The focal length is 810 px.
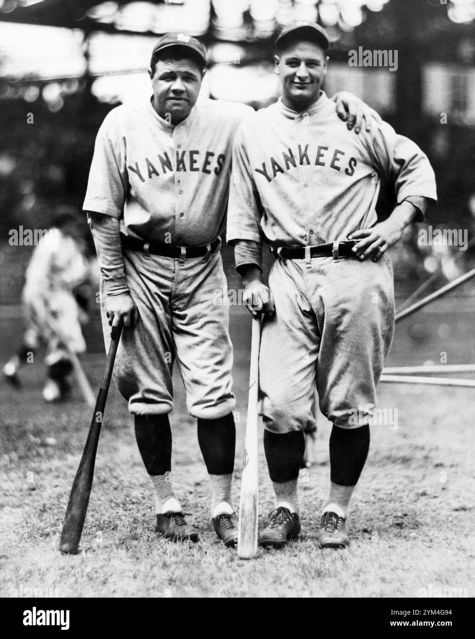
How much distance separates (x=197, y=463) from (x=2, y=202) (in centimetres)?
293

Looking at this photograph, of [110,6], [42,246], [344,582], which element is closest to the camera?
[344,582]

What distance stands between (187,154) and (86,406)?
10.9 feet

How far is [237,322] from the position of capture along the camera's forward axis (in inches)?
200

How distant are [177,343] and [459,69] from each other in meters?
2.35

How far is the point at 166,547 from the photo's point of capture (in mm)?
3246

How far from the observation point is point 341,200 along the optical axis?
3246 mm

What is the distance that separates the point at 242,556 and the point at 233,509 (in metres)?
0.38

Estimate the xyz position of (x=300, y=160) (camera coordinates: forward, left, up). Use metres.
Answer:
(3.24, -0.25, 0.64)

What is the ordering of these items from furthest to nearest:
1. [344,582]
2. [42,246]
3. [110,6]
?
[42,246]
[110,6]
[344,582]

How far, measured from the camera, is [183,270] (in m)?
3.38

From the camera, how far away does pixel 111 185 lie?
3342 mm

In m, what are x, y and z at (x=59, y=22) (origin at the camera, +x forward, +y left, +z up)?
(3.99, 0.88, 1.46)

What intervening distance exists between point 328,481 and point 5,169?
3.37 meters

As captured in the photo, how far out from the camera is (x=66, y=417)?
19.1 feet

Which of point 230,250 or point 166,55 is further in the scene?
point 230,250

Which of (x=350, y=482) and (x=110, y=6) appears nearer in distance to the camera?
(x=350, y=482)

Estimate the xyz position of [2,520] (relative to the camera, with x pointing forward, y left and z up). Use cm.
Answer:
(362, 105, -90)

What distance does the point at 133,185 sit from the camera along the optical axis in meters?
3.34

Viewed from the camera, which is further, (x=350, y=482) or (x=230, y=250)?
(x=230, y=250)

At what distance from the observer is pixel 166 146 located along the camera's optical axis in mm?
3338

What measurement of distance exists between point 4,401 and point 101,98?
10.5 ft

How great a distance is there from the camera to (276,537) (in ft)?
10.6
